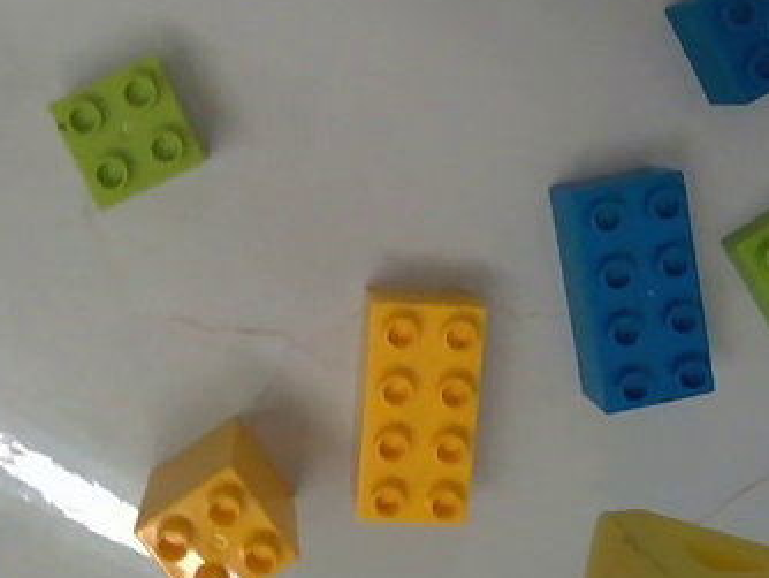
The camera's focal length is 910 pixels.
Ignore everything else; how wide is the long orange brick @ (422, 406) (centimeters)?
Just about 3.3 cm.

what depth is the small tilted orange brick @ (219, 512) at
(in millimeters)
I'd estimate 233 mm.

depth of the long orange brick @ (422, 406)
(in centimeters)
That's 25.0 cm.

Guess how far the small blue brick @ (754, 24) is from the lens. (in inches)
Roughly 9.2 in.

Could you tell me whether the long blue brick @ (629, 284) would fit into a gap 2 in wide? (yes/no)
yes

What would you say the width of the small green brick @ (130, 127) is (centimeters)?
Around 3.1 cm, I'd say.

